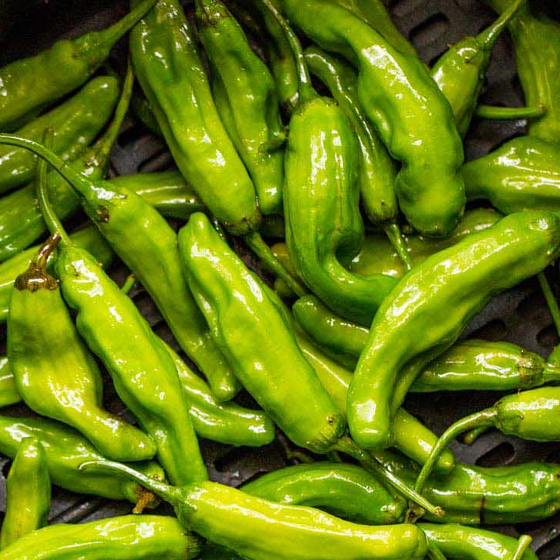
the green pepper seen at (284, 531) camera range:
45.2 cm
